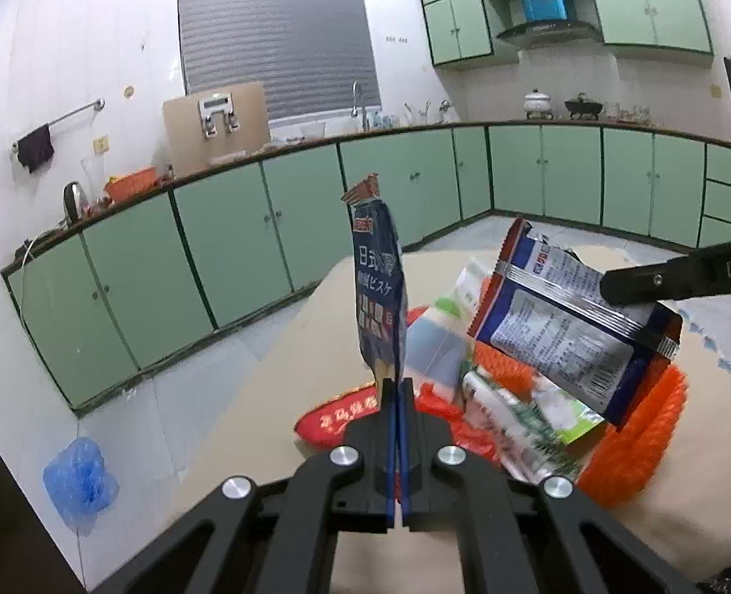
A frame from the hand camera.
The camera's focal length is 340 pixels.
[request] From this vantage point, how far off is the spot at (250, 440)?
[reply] Depth: 0.304 metres.
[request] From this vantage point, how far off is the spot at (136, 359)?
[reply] Depth: 1.300 metres.
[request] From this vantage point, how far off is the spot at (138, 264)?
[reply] Depth: 1.230 metres.
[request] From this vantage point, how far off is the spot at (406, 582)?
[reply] Depth: 0.165 metres.
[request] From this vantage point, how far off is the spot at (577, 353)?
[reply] Depth: 0.164 metres.
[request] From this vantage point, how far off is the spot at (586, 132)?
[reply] Depth: 1.728 metres.
